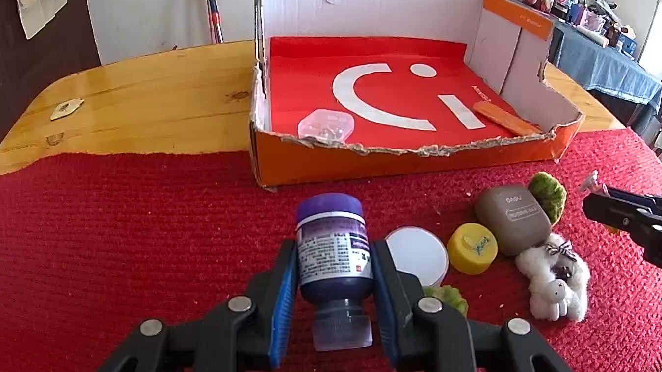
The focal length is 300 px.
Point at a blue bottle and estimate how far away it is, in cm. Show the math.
Position in the image: (334, 266)
Opposite edges: (299, 274), (370, 268)
Span in the image = √((370 − 299)² + (274 − 268)²) = 71 px
True span ≈ 2.5 cm
Depth = focal length × true span / span in the image = 300 × 2.5 / 71 = 10.6 cm
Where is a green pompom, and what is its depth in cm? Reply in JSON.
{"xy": [550, 194], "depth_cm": 17.2}
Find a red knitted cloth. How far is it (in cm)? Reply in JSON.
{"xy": [103, 242], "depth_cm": 14.4}
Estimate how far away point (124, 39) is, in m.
1.090
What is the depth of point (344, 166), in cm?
17.8
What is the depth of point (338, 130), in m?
0.205
